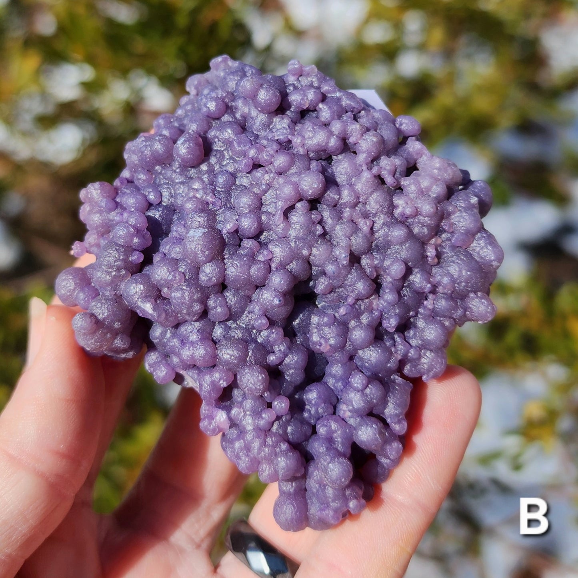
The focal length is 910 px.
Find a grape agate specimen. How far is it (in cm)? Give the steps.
Location: (285, 275)
Opposite edges: (192, 77), (386, 475)
Size in pixels = √((386 - 192)² + (475 - 77)²) = 443 px
Physical size ≈ 9.6 cm
Depth = focal length · physical size / size in pixels = 910 · 9.6 / 443 = 19.7 cm
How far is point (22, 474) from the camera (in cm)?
18.4
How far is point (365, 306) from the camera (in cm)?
19.8
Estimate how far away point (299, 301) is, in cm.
20.1
